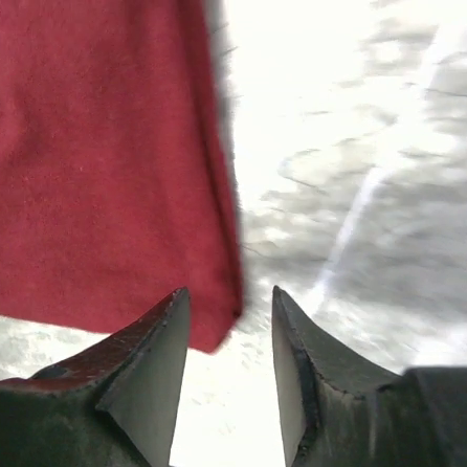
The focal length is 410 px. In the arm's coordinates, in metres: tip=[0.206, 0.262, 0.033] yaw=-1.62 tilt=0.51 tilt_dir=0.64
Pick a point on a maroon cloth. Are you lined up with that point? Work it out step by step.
Maroon cloth: pixel (66, 193)
Going straight down, the gripper lands at: (251, 268)
Offset right in the image ≈ -0.076 m
Offset up in the image ≈ 0.028 m
Image right, in the arm's axes = (cos(yaw), sin(yaw)) = (cos(-1.62), sin(-1.62)) = (-0.049, -0.999)
Image up, in the arm's axes = (-sin(yaw), cos(yaw)) = (0.999, -0.049)
Move = offset right * image right + offset up * image up = -0.076 * (-0.049, -0.999) + 0.028 * (0.999, -0.049) = (0.032, 0.075) m
Goal = tip + move = (0.206, 0.262) + (0.032, 0.075) = (0.238, 0.337) m
Length of the move = sqrt(0.032^2 + 0.075^2) = 0.082 m
Lined up (within 0.02 m)? 0.082 >= 0.02, so no
